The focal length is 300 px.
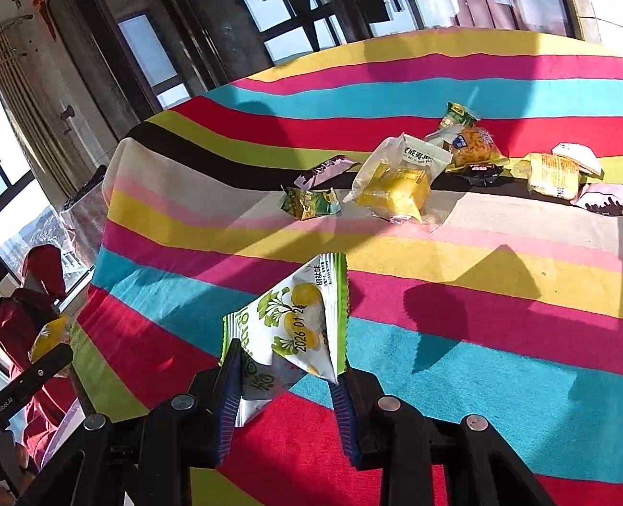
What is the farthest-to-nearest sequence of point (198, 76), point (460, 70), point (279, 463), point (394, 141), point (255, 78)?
point (198, 76)
point (255, 78)
point (460, 70)
point (394, 141)
point (279, 463)

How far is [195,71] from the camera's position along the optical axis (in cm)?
88.1

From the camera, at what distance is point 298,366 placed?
0.329 ft

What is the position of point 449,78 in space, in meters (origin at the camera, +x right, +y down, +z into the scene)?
(0.199, -0.248, 0.331)

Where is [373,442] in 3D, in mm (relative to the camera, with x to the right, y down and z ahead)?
(17, 49, 65)

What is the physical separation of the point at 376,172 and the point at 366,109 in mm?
200

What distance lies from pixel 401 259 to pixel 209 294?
17.7 cm

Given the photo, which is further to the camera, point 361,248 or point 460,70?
point 460,70

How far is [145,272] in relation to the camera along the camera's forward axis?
0.357 m

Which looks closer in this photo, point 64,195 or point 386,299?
point 386,299

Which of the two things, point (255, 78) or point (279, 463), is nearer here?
point (279, 463)

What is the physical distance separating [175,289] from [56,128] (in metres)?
2.379

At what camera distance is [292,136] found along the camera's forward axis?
44.7cm

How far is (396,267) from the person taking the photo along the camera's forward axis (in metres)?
0.219

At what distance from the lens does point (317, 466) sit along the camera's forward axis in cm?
12.3

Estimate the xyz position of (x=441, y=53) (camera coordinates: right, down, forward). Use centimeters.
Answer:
(19.5, -29.2, 32.9)

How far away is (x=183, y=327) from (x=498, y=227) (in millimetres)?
291

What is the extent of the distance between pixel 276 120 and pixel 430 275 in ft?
1.274

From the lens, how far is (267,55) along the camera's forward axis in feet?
7.858

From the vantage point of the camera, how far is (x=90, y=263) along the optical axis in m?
1.988

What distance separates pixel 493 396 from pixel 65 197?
269.0 cm

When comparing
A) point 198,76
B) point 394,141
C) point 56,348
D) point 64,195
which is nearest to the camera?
point 56,348

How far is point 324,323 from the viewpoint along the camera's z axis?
0.338 ft
